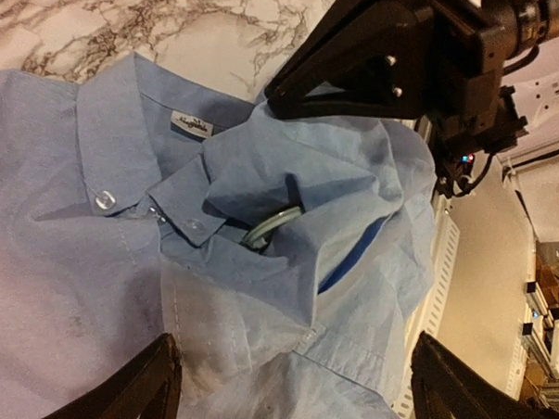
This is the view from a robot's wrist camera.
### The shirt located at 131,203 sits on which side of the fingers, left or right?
left

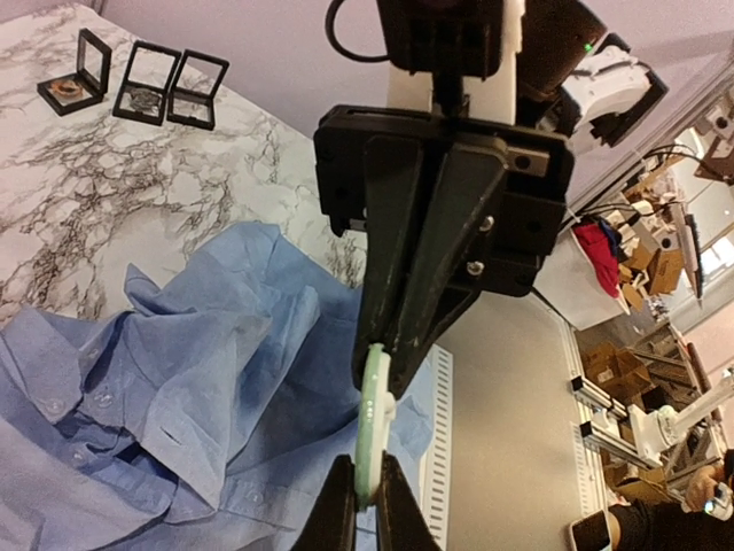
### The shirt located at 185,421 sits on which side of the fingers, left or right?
left

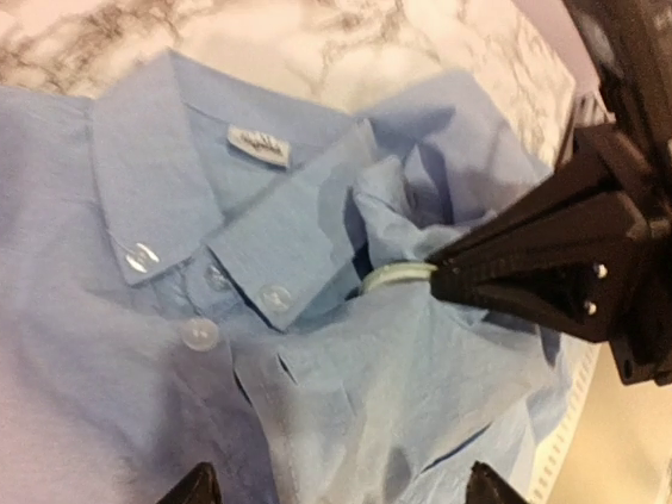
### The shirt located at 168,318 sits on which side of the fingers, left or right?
left

